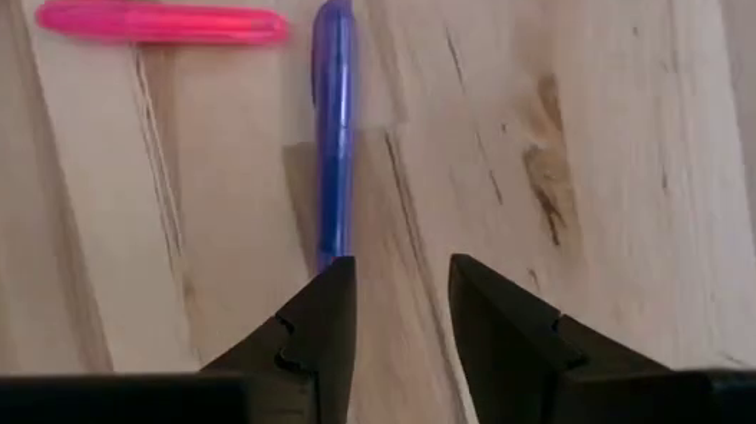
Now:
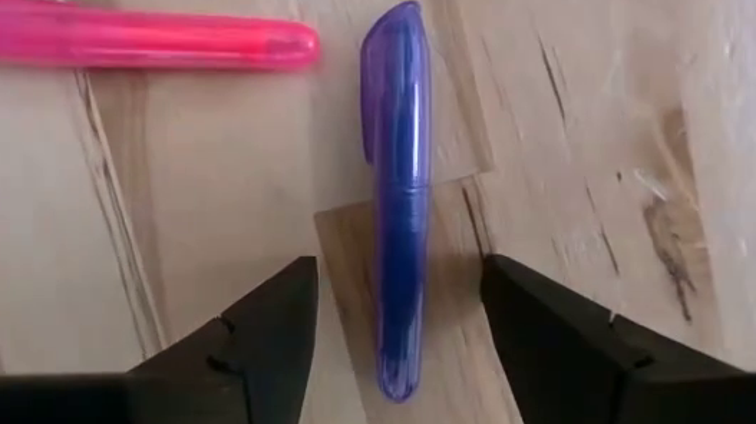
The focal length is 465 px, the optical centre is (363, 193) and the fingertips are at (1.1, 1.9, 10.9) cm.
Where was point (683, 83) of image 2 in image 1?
[555, 56]
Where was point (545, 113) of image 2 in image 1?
[448, 77]
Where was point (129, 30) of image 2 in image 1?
[163, 17]
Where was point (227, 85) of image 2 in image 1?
[225, 54]
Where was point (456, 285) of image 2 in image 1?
[379, 207]
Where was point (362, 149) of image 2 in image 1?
[314, 103]
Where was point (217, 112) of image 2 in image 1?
[218, 73]
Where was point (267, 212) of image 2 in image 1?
[251, 145]
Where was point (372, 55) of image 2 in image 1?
[318, 34]
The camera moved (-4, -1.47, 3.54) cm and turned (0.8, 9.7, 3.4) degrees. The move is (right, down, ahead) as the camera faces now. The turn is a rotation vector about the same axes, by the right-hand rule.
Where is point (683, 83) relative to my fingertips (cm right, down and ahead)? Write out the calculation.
In image 1: (555, 56)
Lens distortion: small
Corrected for the turn = (555, 56) rotated by (-0.8, -9.7, -3.4) degrees = (460, 62)
Disparity in x = 460 − 683 = -223 px
Pixels from centre = 460 − 363 = 97 px
Depth = (focal length × move right − pixels from centre × move ahead) / disparity = (465 × (-4) − 97 × 3.54) / (-223) = (-1860 − 343.38) / (-223) = -2203.38 / (-223) = 9.9 cm
Right of the camera = (x − centre x) × depth / focal length = (683 − 363) × 9.9 / 465 = 6.8 cm
Down from the camera = (y − centre y) × depth / focal length = (83 − 193) × 9.9 / 465 = -2.3 cm
Offset = (right, down, depth) − fingertips = (6.8, -2.3, 9.9) − (1.1, 1.9, 10.9) = (5.7, -4.2, -1.0) cm
Would the fingertips close on that exact spot? no
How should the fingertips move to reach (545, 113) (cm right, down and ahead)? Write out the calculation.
In image 1: (448, 77)
Lens distortion: small
Corrected for the turn = (448, 77) rotated by (-0.8, -9.7, -3.4) degrees = (362, 83)
Disparity in x = 362 − 545 = -183 px
Pixels from centre = 362 − 363 = -1 px
Depth = (focal length × move right − pixels from centre × move ahead) / disparity = (465 × (-4) − (-1) × 3.54) / (-183) = (-1860 − (-3.54)) / (-183) = -1856.46 / (-183) = 10.1 cm
Right of the camera = (x − centre x) × depth / focal length = (545 − 363) × 10.1 / 465 = 4.0 cm
Down from the camera = (y − centre y) × depth / focal length = (113 − 193) × 10.1 / 465 = -1.7 cm
Offset = (right, down, depth) − fingertips = (4.0, -1.7, 10.1) − (1.1, 1.9, 10.9) = (2.9, -3.6, -0.8) cm
Would the fingertips close on that exact spot? no
